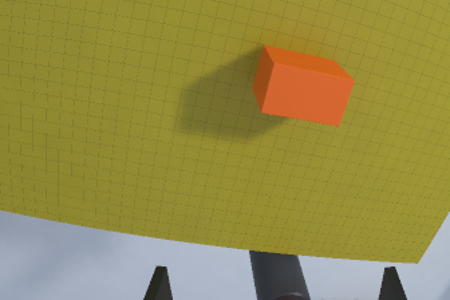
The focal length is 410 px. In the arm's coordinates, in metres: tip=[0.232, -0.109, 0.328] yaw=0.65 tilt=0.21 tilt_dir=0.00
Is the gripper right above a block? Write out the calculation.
Block: at (302, 86)
Where the gripper would land: (222, 40)
Gap right in the picture ≈ 0.072 m
Gap up in the picture ≈ -0.034 m
Picture right, in the arm's axes = (cos(yaw), sin(yaw)) = (cos(0.65), sin(0.65)) = (0.796, 0.605)
Picture up, in the arm's axes = (-sin(yaw), cos(yaw)) = (-0.605, 0.796)
Move = gap right · picture right + gap up · picture up = 0.072 · (0.796, 0.605) + (-0.034) · (-0.605, 0.796) = (0.078, 0.016) m
Target = tip + move = (0.232, -0.109) + (0.078, 0.016) = (0.310, -0.093) m
Length of the move = √(0.078² + 0.016²) = 0.080 m
Lined up (within 0.02 m)? 0.080 ≥ 0.02, so no
